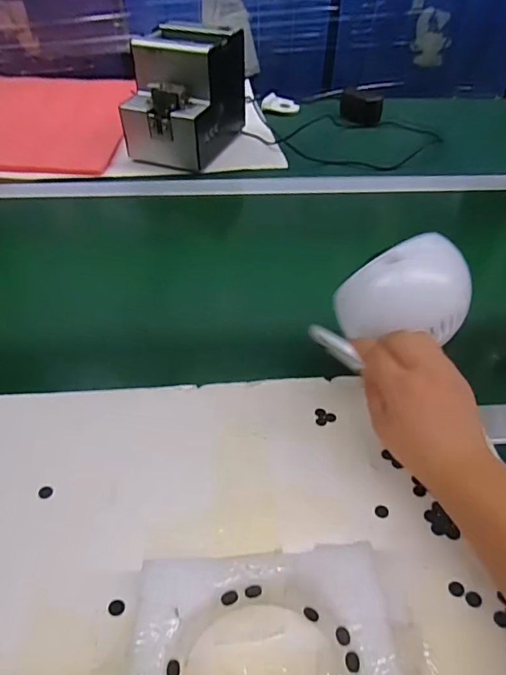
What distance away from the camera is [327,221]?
1.223 m

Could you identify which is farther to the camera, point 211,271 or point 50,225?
point 211,271

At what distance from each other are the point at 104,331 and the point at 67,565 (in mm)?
1106

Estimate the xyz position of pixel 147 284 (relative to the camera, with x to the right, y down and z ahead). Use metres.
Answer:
(-0.296, -0.141, 1.341)

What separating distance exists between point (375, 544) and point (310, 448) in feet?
0.303

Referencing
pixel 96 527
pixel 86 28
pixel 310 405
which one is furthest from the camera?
pixel 86 28

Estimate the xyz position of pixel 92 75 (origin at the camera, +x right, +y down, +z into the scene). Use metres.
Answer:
(-0.331, -0.531, 1.032)

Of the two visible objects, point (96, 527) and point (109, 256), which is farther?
point (109, 256)

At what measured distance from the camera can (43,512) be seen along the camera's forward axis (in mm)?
340

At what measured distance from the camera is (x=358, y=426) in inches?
15.71

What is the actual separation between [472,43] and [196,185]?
71.8 centimetres

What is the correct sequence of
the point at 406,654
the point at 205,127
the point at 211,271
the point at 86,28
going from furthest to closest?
the point at 211,271, the point at 86,28, the point at 205,127, the point at 406,654

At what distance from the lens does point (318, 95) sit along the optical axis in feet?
3.479

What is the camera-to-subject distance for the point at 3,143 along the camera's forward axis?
2.733 feet

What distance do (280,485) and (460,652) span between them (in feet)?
0.528

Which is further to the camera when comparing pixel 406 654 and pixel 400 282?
pixel 400 282

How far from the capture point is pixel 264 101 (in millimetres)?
934

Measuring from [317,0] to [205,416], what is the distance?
36.93 inches

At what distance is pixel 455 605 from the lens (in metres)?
0.295

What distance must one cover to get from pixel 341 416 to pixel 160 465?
0.162m

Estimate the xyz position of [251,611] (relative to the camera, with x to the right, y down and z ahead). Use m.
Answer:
(-0.001, 0.178, 0.285)

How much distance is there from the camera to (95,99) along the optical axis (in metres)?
0.976

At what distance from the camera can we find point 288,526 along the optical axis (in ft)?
1.088
